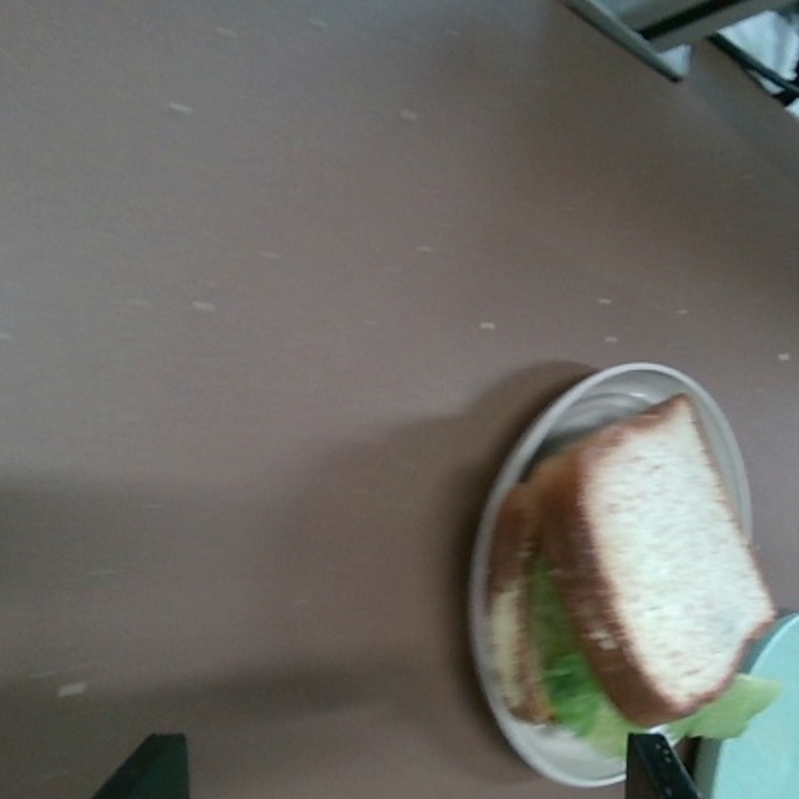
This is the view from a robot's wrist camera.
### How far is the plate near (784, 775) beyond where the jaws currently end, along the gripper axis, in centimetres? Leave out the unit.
33.4

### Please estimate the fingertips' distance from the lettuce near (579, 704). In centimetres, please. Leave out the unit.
14.0

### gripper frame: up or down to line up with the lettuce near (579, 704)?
down

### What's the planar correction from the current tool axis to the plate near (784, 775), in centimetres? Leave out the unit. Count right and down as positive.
[+23.7, +18.1]

